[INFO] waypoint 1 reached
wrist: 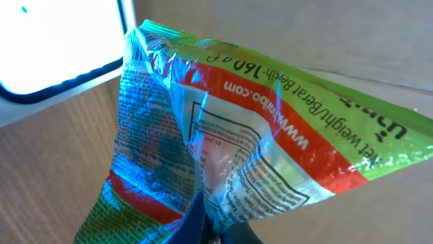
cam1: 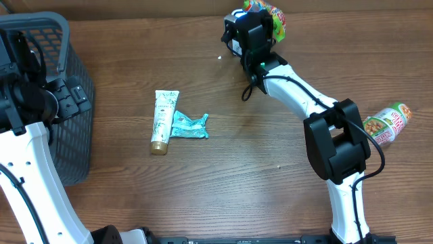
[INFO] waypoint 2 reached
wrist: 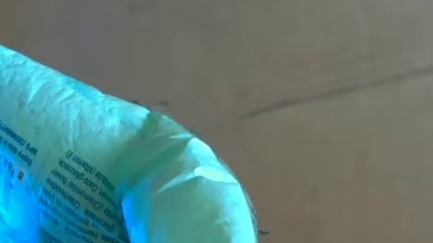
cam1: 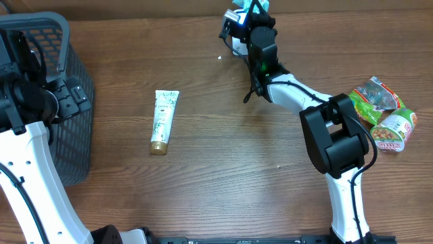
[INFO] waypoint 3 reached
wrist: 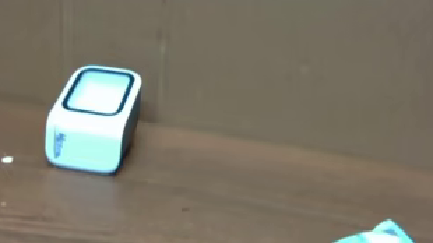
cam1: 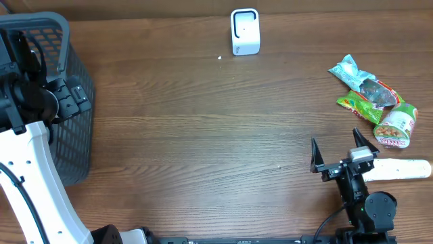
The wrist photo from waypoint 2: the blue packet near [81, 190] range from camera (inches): 4
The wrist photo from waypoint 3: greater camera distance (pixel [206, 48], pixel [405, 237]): pixel [206, 48]
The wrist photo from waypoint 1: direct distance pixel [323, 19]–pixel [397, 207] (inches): 10
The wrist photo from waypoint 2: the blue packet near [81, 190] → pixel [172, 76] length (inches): 5
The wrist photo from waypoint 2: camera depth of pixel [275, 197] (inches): 10
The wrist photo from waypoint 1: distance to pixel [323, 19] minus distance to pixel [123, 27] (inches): 1
